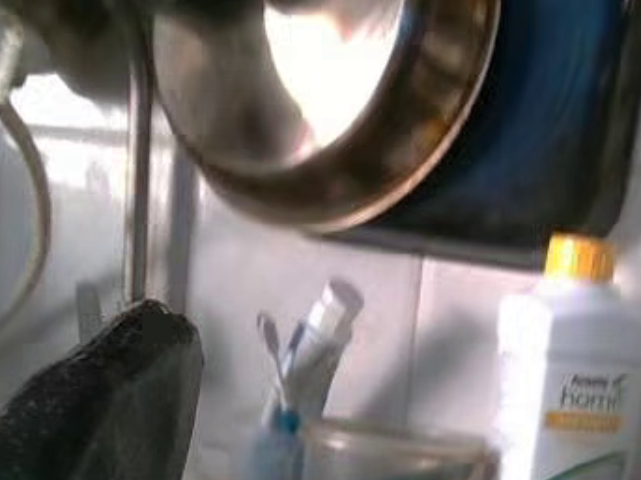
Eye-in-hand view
Q1. Depth reading at the surface at <512, 81>?
A1. 0.447 metres

Q2. Which is further off, the surface at <279, 56> or the surface at <576, 305>?
A2. The surface at <279, 56>

Q3. Depth reading at the surface at <307, 25>?
A3. 0.464 metres

Q4. Need the farther of the surface at <189, 204> and the surface at <273, 174> from the camera.
A4. The surface at <189, 204>

